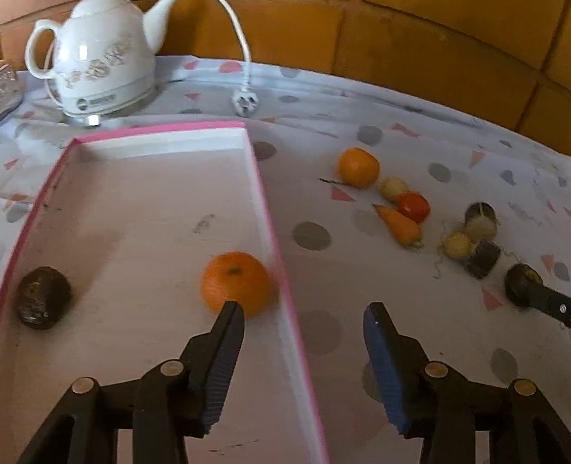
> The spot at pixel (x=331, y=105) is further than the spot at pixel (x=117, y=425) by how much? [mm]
349
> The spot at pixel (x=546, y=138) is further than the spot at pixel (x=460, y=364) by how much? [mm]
290
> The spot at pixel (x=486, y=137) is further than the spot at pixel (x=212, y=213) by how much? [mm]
205
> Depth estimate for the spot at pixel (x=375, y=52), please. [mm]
423
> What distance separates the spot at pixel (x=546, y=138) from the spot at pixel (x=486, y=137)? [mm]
205
